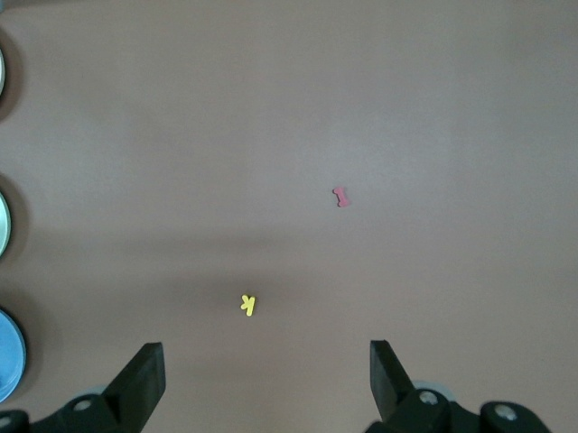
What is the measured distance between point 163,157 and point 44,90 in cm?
23.5

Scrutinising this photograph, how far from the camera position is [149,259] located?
60.5cm

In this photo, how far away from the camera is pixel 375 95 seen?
1.874 feet

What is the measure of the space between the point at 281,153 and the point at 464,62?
332 millimetres

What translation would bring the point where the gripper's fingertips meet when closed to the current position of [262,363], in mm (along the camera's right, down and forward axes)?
(-39, 196, 445)

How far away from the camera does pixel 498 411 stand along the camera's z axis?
0.095 meters

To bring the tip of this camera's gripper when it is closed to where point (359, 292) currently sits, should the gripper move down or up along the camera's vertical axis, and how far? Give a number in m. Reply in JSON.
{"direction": "down", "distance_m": 0.067}

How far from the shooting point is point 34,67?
0.591 m

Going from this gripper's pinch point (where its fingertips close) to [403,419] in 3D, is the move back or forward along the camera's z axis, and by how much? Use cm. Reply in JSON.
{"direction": "back", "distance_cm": 7.0}

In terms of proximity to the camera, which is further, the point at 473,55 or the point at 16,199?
the point at 16,199

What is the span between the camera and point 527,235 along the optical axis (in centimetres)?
57.6

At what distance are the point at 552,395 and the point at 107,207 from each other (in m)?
0.830

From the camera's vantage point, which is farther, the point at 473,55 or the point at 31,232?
the point at 31,232

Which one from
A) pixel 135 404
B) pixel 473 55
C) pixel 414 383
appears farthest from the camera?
pixel 414 383

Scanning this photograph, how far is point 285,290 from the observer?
1.964ft

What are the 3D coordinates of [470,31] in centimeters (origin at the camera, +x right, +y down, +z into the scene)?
(28.9, -30.2, 55.9)

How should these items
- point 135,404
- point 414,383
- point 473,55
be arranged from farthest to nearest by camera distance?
point 414,383, point 473,55, point 135,404

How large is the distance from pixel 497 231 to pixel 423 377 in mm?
279

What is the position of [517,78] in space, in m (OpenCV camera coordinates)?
(0.367, -0.225, 0.560)

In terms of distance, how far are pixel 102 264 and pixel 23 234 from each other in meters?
0.151

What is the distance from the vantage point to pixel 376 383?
0.135 m

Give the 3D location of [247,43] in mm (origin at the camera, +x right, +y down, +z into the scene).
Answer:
(-73, -288, 574)

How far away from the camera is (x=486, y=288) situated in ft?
1.917

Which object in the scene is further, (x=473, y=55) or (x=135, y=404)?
(x=473, y=55)

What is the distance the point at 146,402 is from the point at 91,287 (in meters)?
0.569

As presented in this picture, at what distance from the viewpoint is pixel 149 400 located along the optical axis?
0.132 metres

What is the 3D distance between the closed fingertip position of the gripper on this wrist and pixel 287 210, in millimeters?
432
